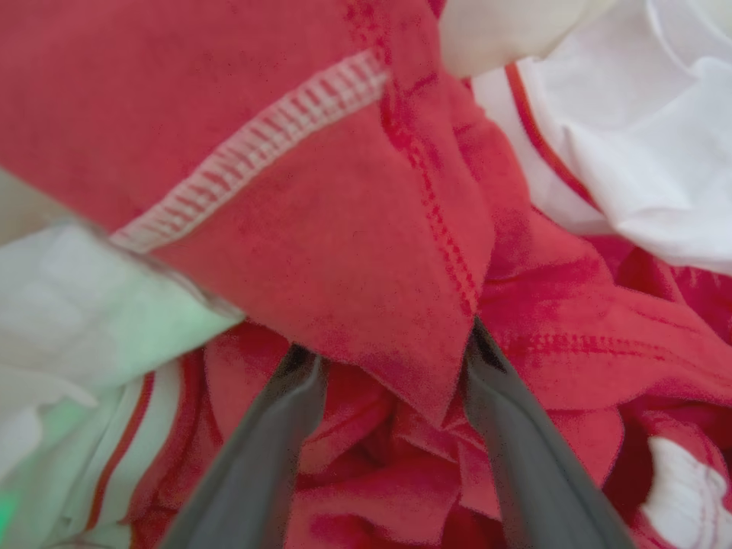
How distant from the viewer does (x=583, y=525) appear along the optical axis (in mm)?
51

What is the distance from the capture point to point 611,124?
10.9 cm

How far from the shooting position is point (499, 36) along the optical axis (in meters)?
0.110

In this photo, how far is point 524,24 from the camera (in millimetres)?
108

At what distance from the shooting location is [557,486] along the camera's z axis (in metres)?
0.057
